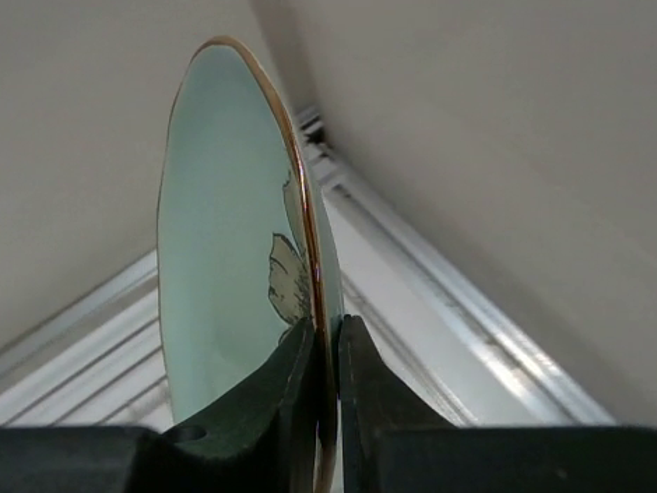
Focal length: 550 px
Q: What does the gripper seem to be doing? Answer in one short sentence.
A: It seems to be holding up a dish by its edge.
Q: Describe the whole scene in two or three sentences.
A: Two dark gripper fingers hold a pale, gold-rimmed plate with a leaf-like or floral decoration, seen at a steep angle. Behind it are plain, light-coloured surfaces and shiny metallic rails or frames running diagonally. Some pale slats or panels with dark lines between them show at the lower left.
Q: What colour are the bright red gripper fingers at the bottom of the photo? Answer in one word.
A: Black
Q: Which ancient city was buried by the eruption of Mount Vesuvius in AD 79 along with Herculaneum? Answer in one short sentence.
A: Pompeii was buried by that eruption.
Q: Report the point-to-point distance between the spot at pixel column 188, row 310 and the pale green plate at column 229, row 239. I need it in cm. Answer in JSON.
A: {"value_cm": 4.5}
